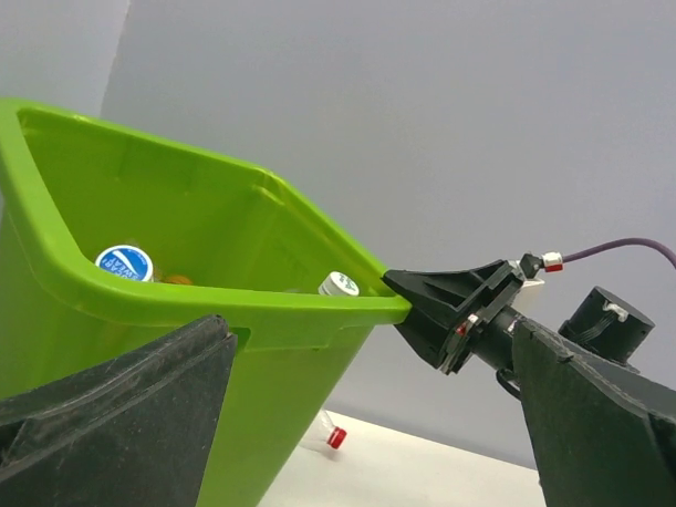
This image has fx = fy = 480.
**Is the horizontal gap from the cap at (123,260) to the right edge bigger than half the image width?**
yes

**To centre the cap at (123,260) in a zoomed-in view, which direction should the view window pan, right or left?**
left

